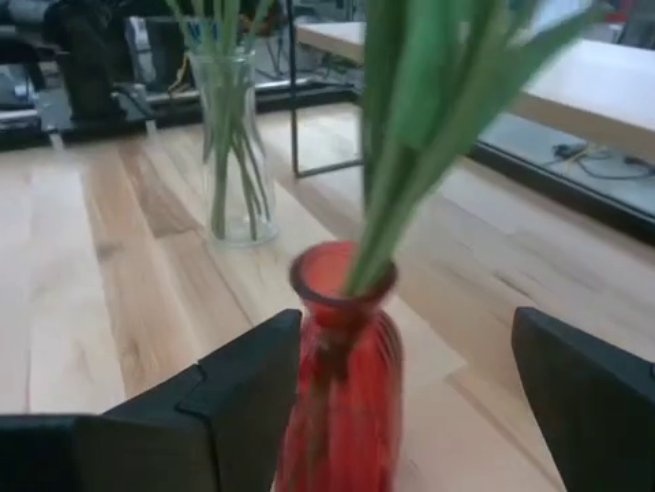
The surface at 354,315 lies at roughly 14.9 cm from the camera.
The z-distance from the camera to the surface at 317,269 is 15.6 cm.
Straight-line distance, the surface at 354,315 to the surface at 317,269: 2.1 cm.
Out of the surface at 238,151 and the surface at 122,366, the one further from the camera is the surface at 238,151.
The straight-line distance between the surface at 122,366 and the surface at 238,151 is 17.1 cm.
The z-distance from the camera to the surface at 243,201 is 36.2 cm.
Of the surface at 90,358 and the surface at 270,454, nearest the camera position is the surface at 270,454.
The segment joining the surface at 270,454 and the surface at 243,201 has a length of 29.2 cm.
